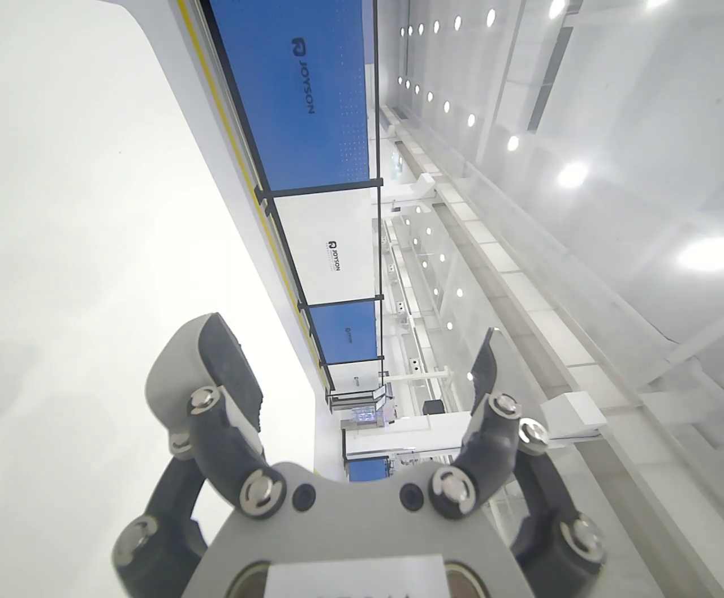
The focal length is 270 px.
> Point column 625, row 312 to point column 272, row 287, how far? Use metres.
4.19 meters
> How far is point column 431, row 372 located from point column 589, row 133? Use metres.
4.76 meters
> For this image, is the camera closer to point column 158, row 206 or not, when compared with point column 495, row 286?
yep
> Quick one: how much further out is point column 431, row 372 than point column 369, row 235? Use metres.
3.55 meters
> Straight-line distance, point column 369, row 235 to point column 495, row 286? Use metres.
3.83 meters
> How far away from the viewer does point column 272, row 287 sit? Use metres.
2.32 meters
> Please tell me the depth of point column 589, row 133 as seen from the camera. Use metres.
3.23 meters
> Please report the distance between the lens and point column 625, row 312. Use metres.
3.11 meters
